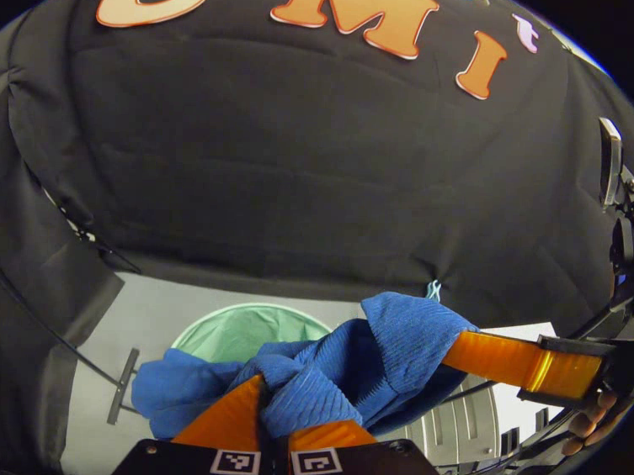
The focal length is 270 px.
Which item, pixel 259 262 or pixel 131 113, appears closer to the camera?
pixel 131 113

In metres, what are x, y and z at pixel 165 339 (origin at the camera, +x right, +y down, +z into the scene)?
(-0.524, 0.402, 0.770)

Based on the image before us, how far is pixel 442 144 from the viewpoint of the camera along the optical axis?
677mm

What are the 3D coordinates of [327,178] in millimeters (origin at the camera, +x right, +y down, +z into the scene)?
(33, -185, 729)

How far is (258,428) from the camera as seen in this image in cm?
8.2

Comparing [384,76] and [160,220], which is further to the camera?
[160,220]

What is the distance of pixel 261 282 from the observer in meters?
1.011

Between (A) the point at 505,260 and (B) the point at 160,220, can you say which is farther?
(A) the point at 505,260

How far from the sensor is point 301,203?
77.8 cm

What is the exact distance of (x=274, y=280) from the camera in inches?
40.41

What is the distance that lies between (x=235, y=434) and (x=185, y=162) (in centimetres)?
70.1

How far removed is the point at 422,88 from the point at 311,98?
0.936ft

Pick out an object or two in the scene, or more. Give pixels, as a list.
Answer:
- blue cloth [327,366]

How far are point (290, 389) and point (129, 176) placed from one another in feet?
2.527

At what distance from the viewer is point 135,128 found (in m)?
0.506

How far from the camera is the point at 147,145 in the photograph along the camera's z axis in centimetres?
55.3

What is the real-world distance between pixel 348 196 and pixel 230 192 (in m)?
0.337

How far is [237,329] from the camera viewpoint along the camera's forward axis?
1.673ft
